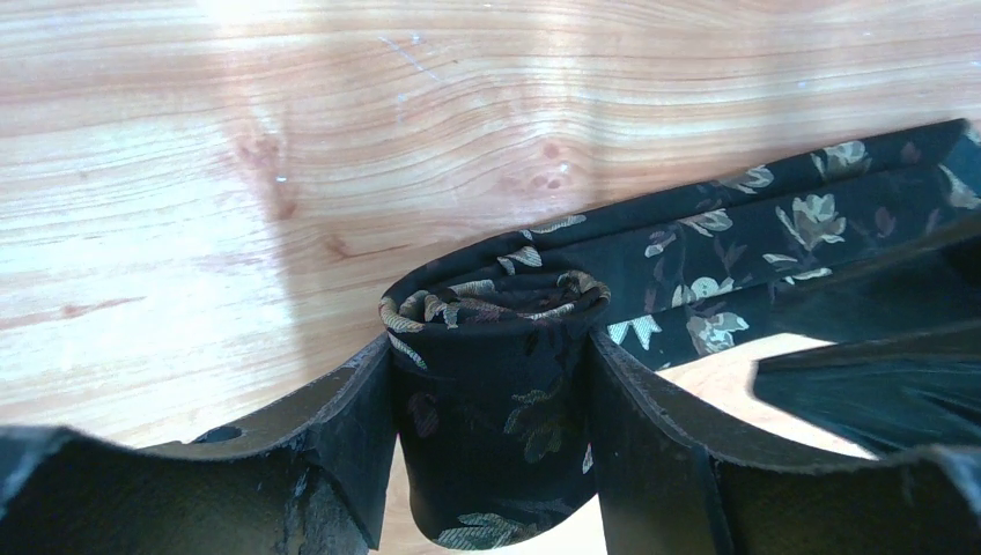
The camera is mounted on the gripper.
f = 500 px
lateral correction for the fabric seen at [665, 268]: right
depth at the fabric: 18.6cm
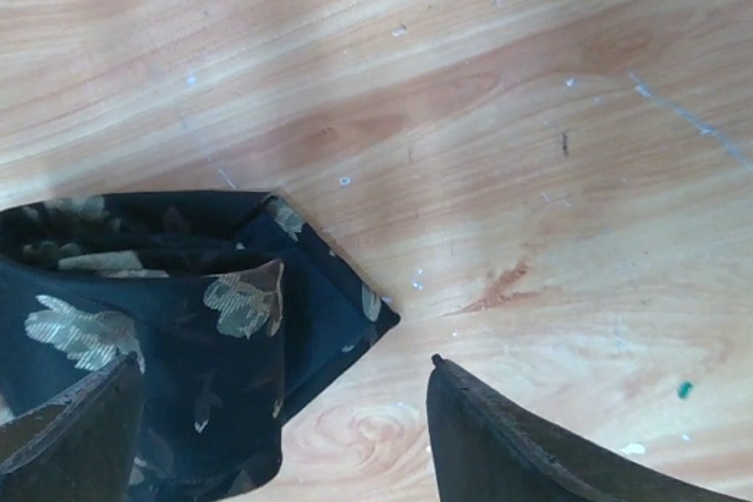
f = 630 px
lateral correction for the fabric seen at [191, 279]: left
depth at the fabric seen at [191, 279]: 15.0cm
